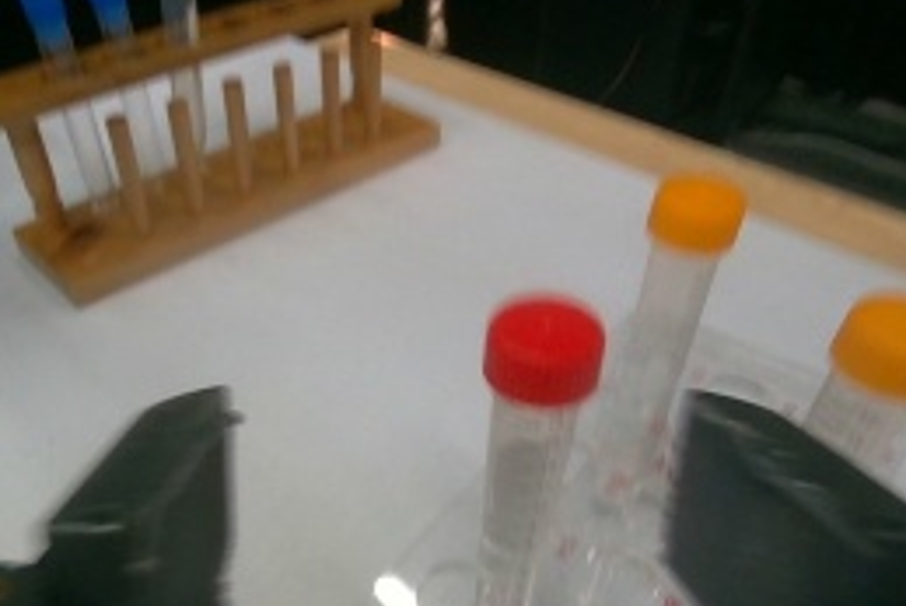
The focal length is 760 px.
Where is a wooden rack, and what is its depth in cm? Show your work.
Position in the image: (180, 211)
Edges: (28, 192), (379, 84)
Size in pixels = √((379 - 28)² + (192 - 84)²) = 367 px
True size ≈ 19.2 cm
Depth = focal length × true size / size in pixels = 760 × 19.2 / 367 = 39.8 cm
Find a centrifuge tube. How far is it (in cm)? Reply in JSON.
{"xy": [900, 345], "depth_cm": 13.8}
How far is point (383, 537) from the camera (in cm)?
25.7
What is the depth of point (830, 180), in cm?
167.5
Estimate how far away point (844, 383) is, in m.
0.15
